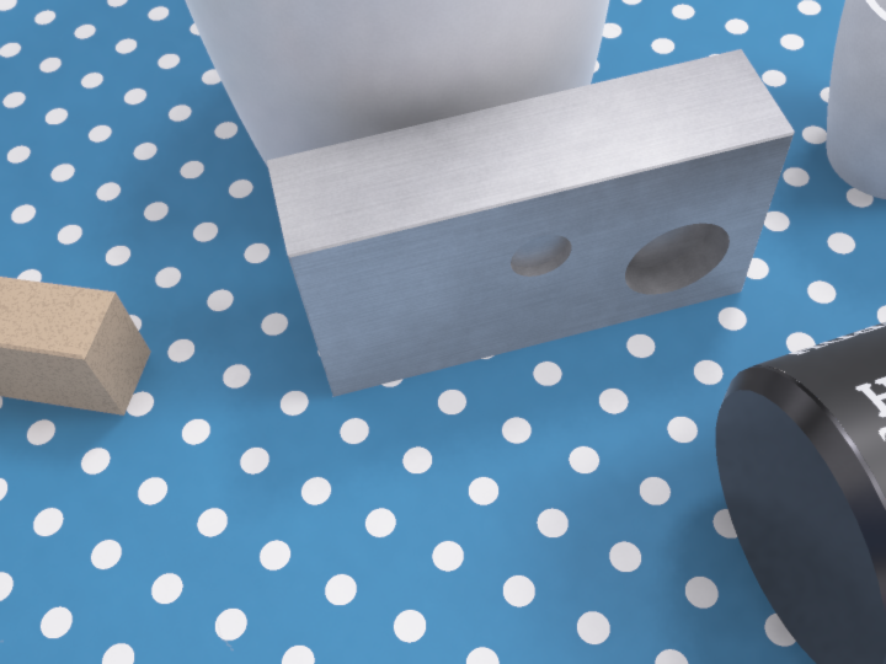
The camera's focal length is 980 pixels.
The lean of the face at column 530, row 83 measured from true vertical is 4 degrees.
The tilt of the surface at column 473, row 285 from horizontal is 90 degrees.
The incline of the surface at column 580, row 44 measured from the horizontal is 86 degrees.
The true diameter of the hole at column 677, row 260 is 3.0 cm.
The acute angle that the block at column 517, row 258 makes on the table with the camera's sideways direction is 15 degrees.
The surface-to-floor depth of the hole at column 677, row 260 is 1.0 cm.
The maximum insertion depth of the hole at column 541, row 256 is 0.3 cm.
